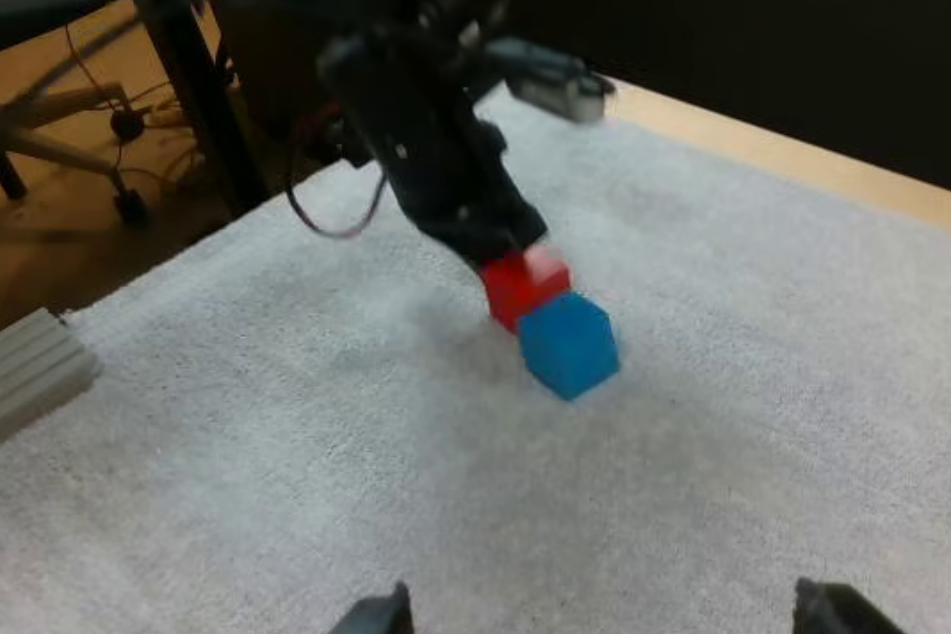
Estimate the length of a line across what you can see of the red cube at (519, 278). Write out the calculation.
True size: about 3.5 cm
Edges: (504, 259), (540, 305)
Size in pixels = sqrt((540 - 504)^2 + (305 - 259)^2) = 58 px
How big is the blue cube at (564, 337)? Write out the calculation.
True size: about 5.3 cm
Edges: (545, 305), (594, 385)
Size in pixels = sqrt((594 - 545)^2 + (385 - 305)^2) = 94 px
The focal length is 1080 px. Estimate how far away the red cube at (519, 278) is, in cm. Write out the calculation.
Distance = focal length * true size / size in pixels = 1080 * 3.5 / 58 = 65.2 cm
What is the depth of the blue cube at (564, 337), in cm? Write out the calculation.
Distance = focal length * true size / size in pixels = 1080 * 5.3 / 94 = 60.9 cm
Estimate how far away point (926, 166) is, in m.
0.859
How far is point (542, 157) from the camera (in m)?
0.812
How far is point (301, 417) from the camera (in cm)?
63.3
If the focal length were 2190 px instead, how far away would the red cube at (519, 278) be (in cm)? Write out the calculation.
Distance = focal length * true size / size in pixels = 2190 * 3.5 / 58 = 132.2 cm
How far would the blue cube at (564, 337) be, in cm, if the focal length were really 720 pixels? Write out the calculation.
Distance = focal length * true size / size in pixels = 720 * 5.3 / 94 = 40.6 cm
